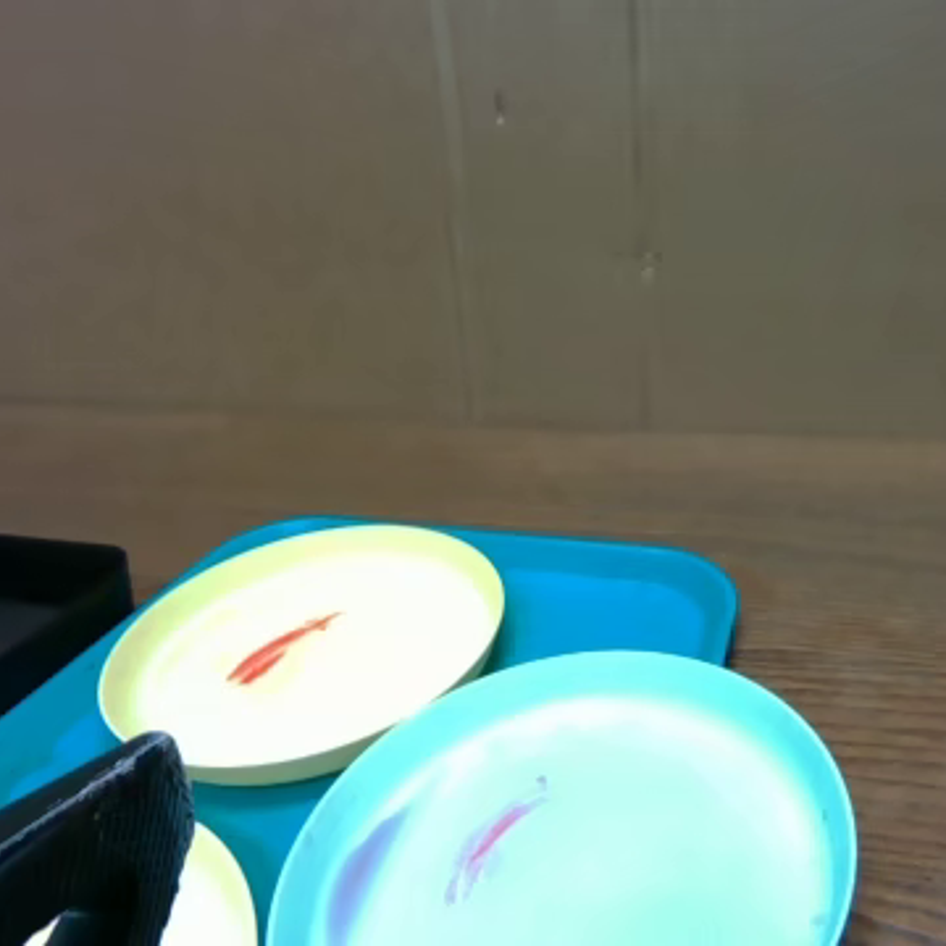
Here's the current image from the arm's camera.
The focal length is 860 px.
**Forward gap along the gripper's pointing direction between gripper tips and the blue plate at (603, 802)?
A: 160 mm
B: 78 mm**
A

**The blue plate at (603, 802) sideways from the fingers: how far? No need to be exact.**
Right: 3 mm.

**In camera terms, does the TCP go up or down to point at the blue plate at (603, 802)?
A: up
B: down**
B

